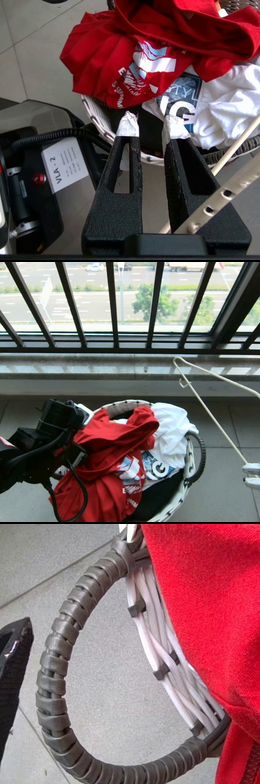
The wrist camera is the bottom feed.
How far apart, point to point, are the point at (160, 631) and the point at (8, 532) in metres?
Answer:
Estimated: 0.48 meters.
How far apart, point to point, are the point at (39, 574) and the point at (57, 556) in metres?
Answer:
Estimated: 0.05 meters.
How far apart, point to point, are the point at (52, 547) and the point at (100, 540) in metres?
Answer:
Estimated: 0.08 meters.
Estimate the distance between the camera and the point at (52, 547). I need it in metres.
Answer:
Close to 0.56 meters.
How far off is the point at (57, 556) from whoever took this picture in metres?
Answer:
I'd estimate 0.56 meters.
